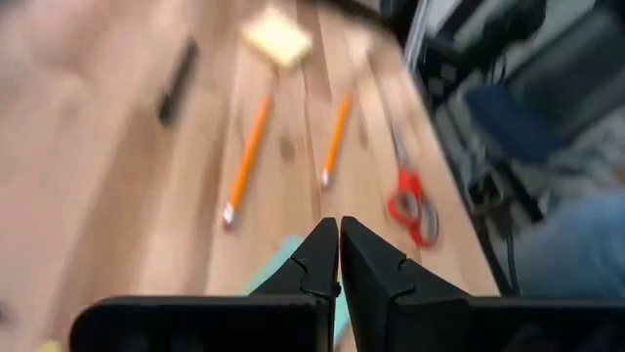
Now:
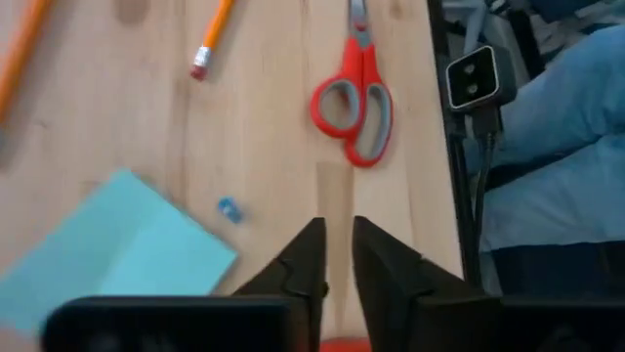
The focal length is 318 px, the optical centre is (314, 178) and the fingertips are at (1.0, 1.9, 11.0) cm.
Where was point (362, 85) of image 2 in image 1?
[416, 196]
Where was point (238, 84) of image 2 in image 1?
[345, 195]
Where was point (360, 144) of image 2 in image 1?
[421, 231]
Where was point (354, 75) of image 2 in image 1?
[410, 190]
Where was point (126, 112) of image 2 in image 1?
[290, 208]
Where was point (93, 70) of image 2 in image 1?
[273, 185]
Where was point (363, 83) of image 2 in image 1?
[416, 195]
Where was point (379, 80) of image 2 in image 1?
[424, 196]
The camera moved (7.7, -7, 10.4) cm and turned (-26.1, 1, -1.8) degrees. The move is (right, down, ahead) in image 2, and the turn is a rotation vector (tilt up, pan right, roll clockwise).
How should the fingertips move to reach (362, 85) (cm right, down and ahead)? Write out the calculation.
In image 1: (416, 196)
Lens distortion: small
Without the rotation = (416, 196) rotated by (26.1, -1, 1.8) degrees = (420, 48)
Parallax in x = 420 - 362 = 58 px
Pixels from centre = 420 - 314 = 106 px
Depth = (focal length * move right - pixels from centre * move ahead) / parallax = (318 * 7.7 - 106 * 10.4) / 58 = (2448.6 - 1102.4) / 58 = 1346.2 / 58 = 23.2 cm
Right of the camera = (x - centre x) * depth / focal length = (362 - 314) * 23.2 / 318 = 3.5 cm
Down from the camera = (y - centre y) * depth / focal length = (85 - 178) * 23.2 / 318 = -6.8 cm
From the fingertips = (right, down, depth) - fingertips = (3.5, -6.8, 23.2) - (1.0, 1.9, 11.0) = (2.5, -8.7, 12.2) cm
Between the fingers? no
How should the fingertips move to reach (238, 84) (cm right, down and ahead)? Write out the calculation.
In image 1: (345, 195)
Lens distortion: small
Without the rotation = (345, 195) rotated by (26.1, -1, 1.8) degrees = (344, 44)
Parallax in x = 344 - 238 = 106 px
Pixels from centre = 344 - 314 = 30 px
Depth = (focal length * move right - pixels from centre * move ahead) / parallax = (318 * 7.7 - 30 * 10.4) / 106 = (2448.6 - 312) / 106 = 2136.6 / 106 = 20.2 cm
Right of the camera = (x - centre x) * depth / focal length = (238 - 314) * 20.2 / 318 = -4.8 cm
Down from the camera = (y - centre y) * depth / focal length = (84 - 178) * 20.2 / 318 = -6.0 cm
From the fingertips = (right, down, depth) - fingertips = (-4.8, -6.0, 20.2) - (1.0, 1.9, 11.0) = (-5.8, -7.9, 9.2) cm
Between the fingers? no
